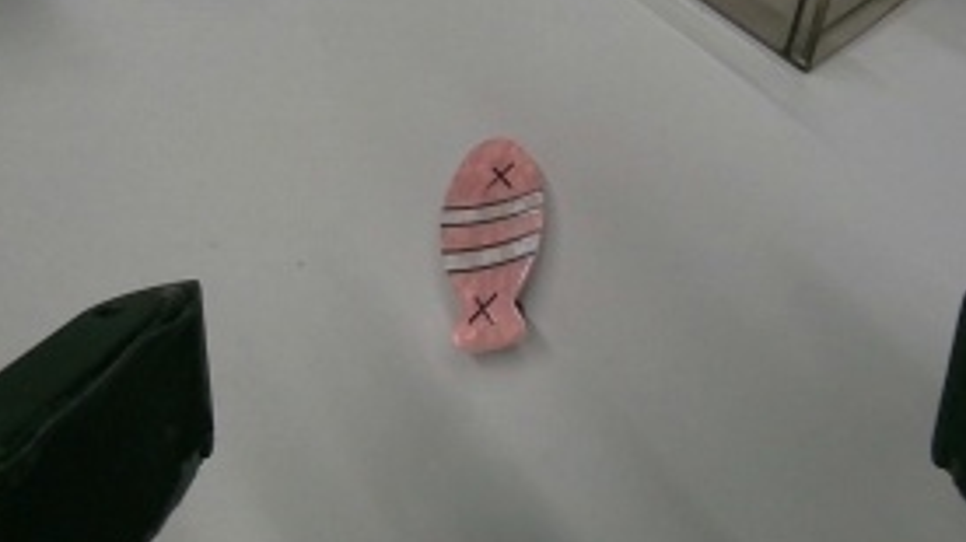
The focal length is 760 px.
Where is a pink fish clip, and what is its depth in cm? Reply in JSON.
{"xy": [495, 190], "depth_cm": 17.4}
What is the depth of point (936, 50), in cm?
19.1
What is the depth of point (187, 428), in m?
0.07
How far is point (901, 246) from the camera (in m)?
0.16
